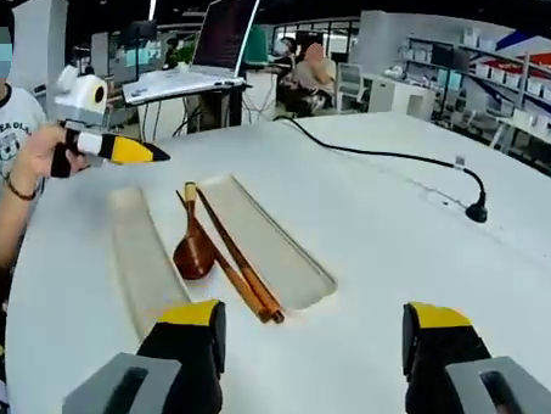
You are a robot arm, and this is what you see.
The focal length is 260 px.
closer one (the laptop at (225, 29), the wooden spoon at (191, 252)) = the wooden spoon
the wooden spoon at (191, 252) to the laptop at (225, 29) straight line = 583 millimetres
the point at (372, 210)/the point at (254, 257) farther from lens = the point at (372, 210)
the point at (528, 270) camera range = 194 millimetres
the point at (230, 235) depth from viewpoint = 271 millimetres
